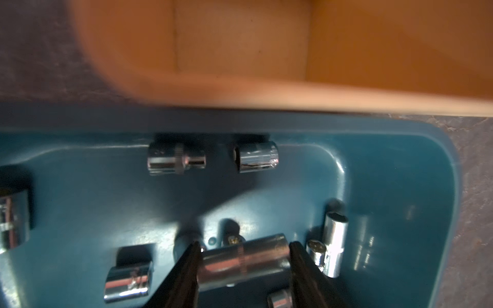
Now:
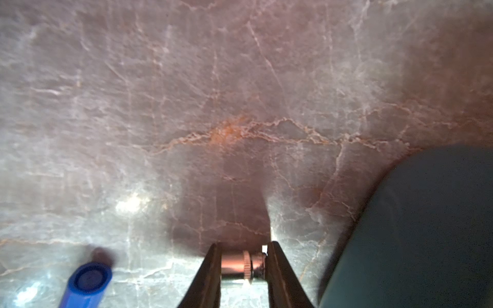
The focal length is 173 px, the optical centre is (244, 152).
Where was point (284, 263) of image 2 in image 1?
on the gripper
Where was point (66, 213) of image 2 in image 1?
out of view
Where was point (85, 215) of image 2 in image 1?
out of view
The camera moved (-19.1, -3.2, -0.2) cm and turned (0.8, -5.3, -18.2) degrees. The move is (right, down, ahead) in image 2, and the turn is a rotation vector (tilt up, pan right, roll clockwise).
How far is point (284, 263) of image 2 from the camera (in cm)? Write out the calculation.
Match in image 1: it moves with the camera, so can't triangulate
Depth by eye: about 7.6 cm
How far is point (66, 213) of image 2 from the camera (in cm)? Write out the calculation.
Match in image 1: out of view, so can't triangulate
Depth by eye: about 8.3 cm
